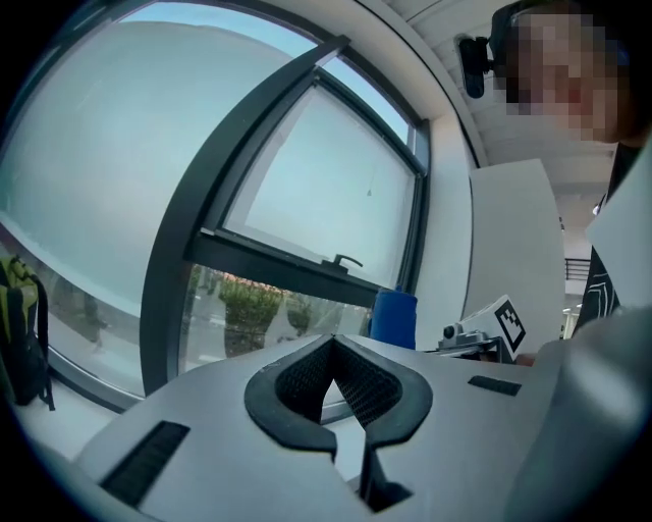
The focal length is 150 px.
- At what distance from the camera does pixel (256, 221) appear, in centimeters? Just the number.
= 44
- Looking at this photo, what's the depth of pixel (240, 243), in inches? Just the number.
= 14
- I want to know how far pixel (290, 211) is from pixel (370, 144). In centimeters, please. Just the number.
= 56
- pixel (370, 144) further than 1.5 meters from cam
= no
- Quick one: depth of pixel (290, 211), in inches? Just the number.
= 19
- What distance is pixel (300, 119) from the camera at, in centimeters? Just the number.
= 47
